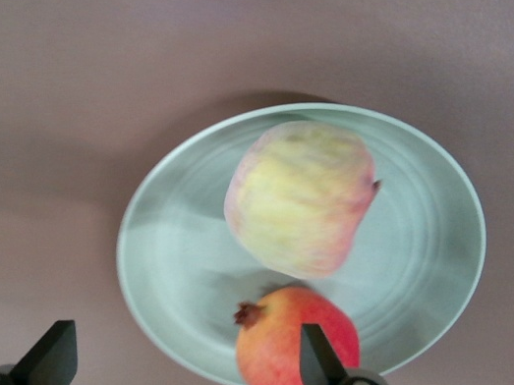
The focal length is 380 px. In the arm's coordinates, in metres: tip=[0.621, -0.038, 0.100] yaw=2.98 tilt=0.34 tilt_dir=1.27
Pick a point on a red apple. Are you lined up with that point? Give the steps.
Red apple: at (292, 353)
Spot straight below the gripper: (205, 220)
Gap right in the image ≈ 0.054 m
Gap up in the image ≈ -0.058 m
Image right, in the arm's axes = (cos(yaw), sin(yaw)) = (cos(2.98), sin(2.98)) = (-0.987, 0.161)
Image up, in the arm's axes = (-sin(yaw), cos(yaw)) = (-0.161, -0.987)
Move = gap right × image right + gap up × image up = 0.054 × (-0.987, 0.161) + (-0.058) × (-0.161, -0.987) = (-0.044, 0.066) m
Goal = tip + move = (0.621, -0.038) + (-0.044, 0.066) = (0.577, 0.028) m
Length of the move = √((-0.044)² + 0.066²) = 0.079 m
Lined up (within 0.02 m)? 0.079 ≥ 0.02, so no
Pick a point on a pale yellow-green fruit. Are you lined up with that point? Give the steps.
Pale yellow-green fruit: at (301, 199)
Spot straight below the gripper: (205, 220)
Gap right in the image ≈ 0.048 m
Gap up in the image ≈ 0.047 m
Image right, in the arm's axes = (cos(yaw), sin(yaw)) = (cos(2.98), sin(2.98)) = (-0.987, 0.161)
Image up, in the arm's axes = (-sin(yaw), cos(yaw)) = (-0.161, -0.987)
Move = gap right × image right + gap up × image up = 0.048 × (-0.987, 0.161) + 0.047 × (-0.161, -0.987) = (-0.055, -0.039) m
Goal = tip + move = (0.621, -0.038) + (-0.055, -0.039) = (0.566, -0.077) m
Length of the move = √((-0.055)² + (-0.039)²) = 0.067 m
Lined up (within 0.02 m)? 0.067 ≥ 0.02, so no
